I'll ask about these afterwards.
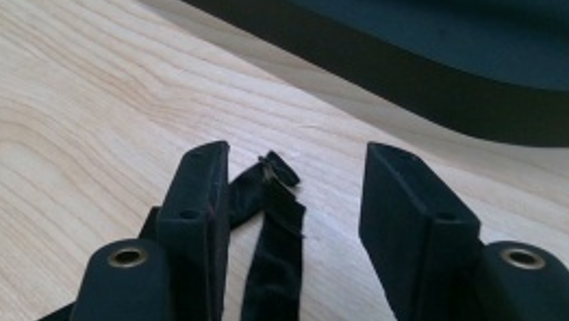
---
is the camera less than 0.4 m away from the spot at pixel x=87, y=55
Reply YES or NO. YES
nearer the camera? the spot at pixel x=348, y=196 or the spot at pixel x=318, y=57 Of the two, the spot at pixel x=348, y=196 and the spot at pixel x=318, y=57, the one nearest the camera is the spot at pixel x=348, y=196.
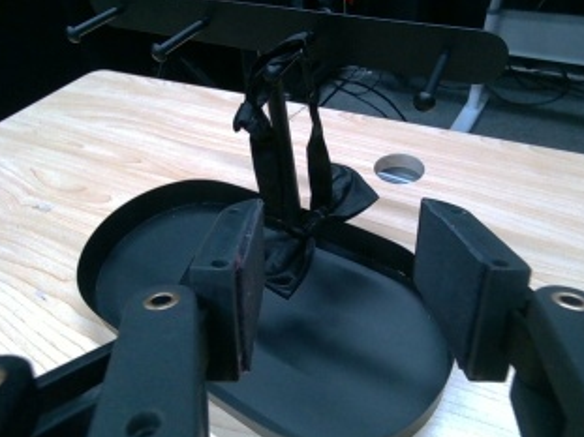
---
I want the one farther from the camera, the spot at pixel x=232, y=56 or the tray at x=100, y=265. As for the spot at pixel x=232, y=56 and the tray at x=100, y=265, the farther away is the spot at pixel x=232, y=56.
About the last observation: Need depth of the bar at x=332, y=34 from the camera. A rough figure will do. The bar at x=332, y=34 sits 0.20 m from the camera.
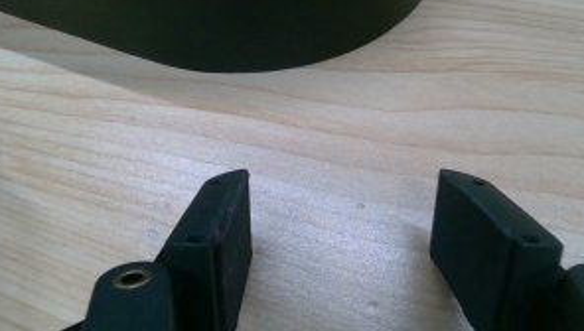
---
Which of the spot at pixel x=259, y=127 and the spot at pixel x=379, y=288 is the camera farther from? Comparing the spot at pixel x=259, y=127 with the spot at pixel x=379, y=288, the object at greater depth is the spot at pixel x=259, y=127.
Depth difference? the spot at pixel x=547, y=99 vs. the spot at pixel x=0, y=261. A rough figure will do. Depth-wise, the spot at pixel x=547, y=99 exceeds the spot at pixel x=0, y=261 by 0.02 m.
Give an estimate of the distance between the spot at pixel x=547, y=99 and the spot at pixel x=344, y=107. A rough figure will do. Straight-line distance, the spot at pixel x=547, y=99 to the spot at pixel x=344, y=107: 0.06 m.
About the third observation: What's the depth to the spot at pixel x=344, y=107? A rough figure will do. From where the picture was taken, the spot at pixel x=344, y=107 is about 0.13 m away.
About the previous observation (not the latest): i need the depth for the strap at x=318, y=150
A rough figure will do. The strap at x=318, y=150 is at a depth of 0.25 m.
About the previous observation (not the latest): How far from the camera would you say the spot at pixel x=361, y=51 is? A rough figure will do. The range from the camera to the spot at pixel x=361, y=51 is 0.20 m.
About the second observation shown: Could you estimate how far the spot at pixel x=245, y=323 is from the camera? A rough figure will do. The spot at pixel x=245, y=323 is at a depth of 0.08 m.
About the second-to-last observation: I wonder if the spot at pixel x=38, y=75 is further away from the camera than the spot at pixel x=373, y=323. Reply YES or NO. YES
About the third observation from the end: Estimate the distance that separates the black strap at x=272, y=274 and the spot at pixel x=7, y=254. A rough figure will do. The 3D distance between the black strap at x=272, y=274 and the spot at pixel x=7, y=254 comes to 0.10 m.
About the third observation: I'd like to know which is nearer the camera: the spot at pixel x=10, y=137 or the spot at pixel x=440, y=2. In the comparison between the spot at pixel x=10, y=137 and the spot at pixel x=440, y=2, the closer to the camera is the spot at pixel x=10, y=137.
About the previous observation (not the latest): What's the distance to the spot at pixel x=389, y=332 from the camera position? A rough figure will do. The range from the camera to the spot at pixel x=389, y=332 is 0.28 m.
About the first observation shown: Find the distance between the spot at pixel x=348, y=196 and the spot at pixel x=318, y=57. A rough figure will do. The estimated distance from the spot at pixel x=318, y=57 to the spot at pixel x=348, y=196 is 0.06 m.
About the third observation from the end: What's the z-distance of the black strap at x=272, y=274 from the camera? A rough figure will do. The distance from the camera to the black strap at x=272, y=274 is 0.15 m.
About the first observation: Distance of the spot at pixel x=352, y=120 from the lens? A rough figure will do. Looking through the camera, the spot at pixel x=352, y=120 is about 0.19 m away.
